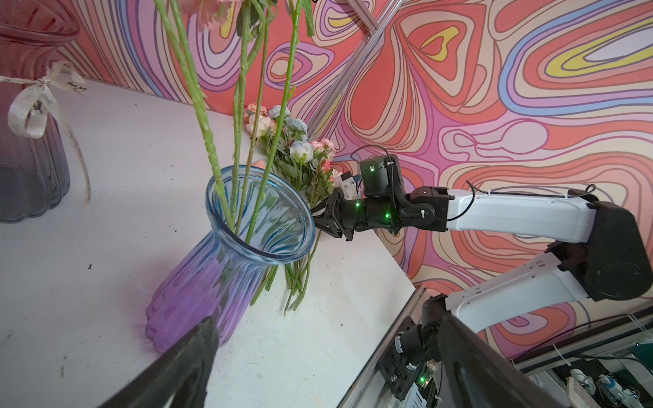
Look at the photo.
lateral correction for the vase at (212, 284) ... Left.
forward distance from fingertips along the approach axis to the vase at (212, 284) ... 3.8 in.
